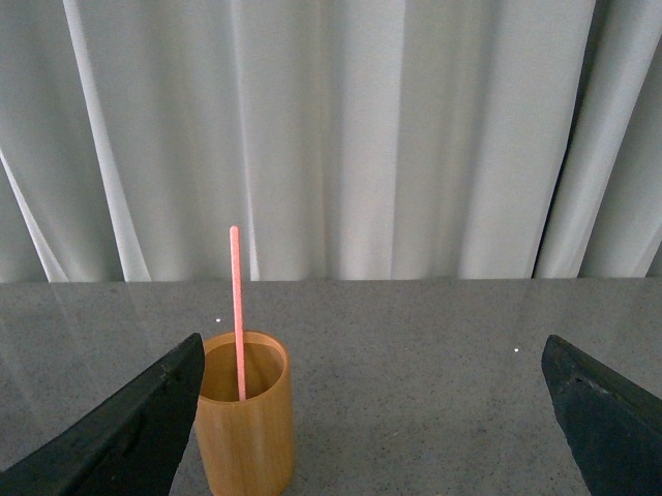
Euclidean distance, fingertips → the holder located at (245, 428)? Answer in mm. Leave out the unit.
230
